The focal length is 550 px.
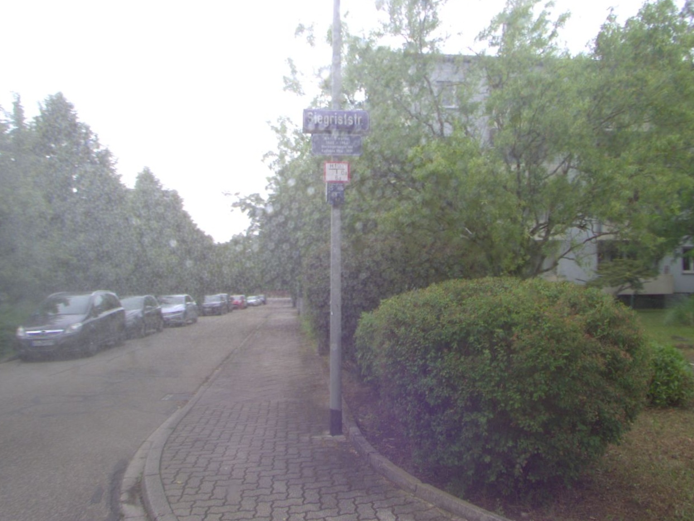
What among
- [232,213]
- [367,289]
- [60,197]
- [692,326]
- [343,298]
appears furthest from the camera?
[60,197]

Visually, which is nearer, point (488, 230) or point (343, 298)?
point (343, 298)

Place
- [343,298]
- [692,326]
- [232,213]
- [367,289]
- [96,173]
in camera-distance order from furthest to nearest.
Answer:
1. [96,173]
2. [232,213]
3. [692,326]
4. [367,289]
5. [343,298]

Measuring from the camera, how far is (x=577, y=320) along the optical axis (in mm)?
3402

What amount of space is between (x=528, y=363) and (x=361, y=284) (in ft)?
10.4

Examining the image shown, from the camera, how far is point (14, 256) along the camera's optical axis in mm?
16516

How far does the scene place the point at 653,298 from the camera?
31.7 meters

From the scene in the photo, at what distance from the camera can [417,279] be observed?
6422mm

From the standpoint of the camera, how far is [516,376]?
139 inches

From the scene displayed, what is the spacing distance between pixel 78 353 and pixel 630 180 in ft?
42.3

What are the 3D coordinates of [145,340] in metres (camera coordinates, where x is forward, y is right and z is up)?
(17.23, -6.52, -2.49)

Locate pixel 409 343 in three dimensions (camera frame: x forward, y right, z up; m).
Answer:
(3.79, 0.42, -0.55)

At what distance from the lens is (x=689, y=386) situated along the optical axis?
21.4 ft

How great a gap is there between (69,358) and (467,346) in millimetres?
11815

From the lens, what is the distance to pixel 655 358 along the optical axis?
3.55m

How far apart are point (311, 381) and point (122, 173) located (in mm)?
20746

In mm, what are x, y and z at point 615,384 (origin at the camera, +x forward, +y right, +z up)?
(3794, 1814, -811)

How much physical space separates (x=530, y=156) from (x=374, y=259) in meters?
3.04

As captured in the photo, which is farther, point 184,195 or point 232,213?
point 184,195

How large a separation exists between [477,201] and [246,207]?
16494 mm

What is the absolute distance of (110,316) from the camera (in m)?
14.4

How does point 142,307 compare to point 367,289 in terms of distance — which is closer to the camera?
point 367,289

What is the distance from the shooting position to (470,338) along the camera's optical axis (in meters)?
3.46
